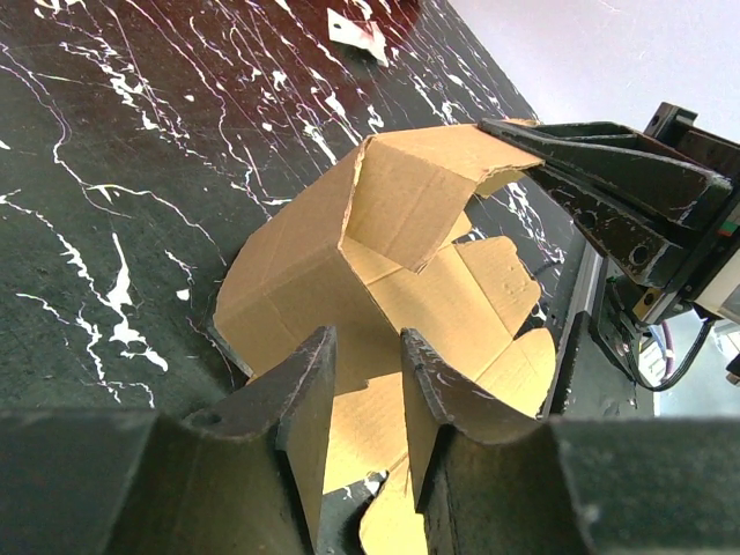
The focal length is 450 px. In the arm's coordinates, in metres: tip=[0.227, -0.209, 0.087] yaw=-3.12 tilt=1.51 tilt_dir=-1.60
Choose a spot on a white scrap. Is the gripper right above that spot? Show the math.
White scrap: pixel (365, 37)
Going straight down, the gripper lands at: (260, 408)
Offset right in the picture ≈ 0.038 m
Offset up in the picture ≈ 0.352 m
Picture right, in the arm's axes = (cos(yaw), sin(yaw)) = (cos(-3.12), sin(-3.12)) = (-1.000, -0.022)
Picture up, in the arm's axes = (-sin(yaw), cos(yaw)) = (0.022, -1.000)
Move = offset right * picture right + offset up * picture up = 0.038 * (-1.000, -0.022) + 0.352 * (0.022, -1.000) = (-0.030, -0.353) m
Target = tip + move = (0.227, -0.209) + (-0.030, -0.353) = (0.197, -0.562) m
Length of the move = sqrt((-0.030)^2 + (-0.353)^2) = 0.354 m
Lined up (within 0.02 m)? 0.354 >= 0.02, so no
